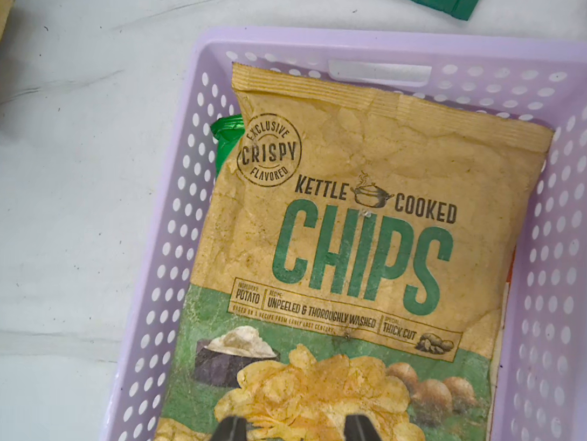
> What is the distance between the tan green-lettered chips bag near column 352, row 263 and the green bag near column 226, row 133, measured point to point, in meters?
0.124 meters
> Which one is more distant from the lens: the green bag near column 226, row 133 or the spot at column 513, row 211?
the green bag near column 226, row 133
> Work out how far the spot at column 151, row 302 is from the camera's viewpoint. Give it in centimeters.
23.8 centimeters
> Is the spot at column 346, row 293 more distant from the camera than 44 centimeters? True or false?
false
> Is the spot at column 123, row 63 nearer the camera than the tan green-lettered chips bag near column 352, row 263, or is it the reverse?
the tan green-lettered chips bag near column 352, row 263
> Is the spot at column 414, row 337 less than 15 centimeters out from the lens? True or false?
false
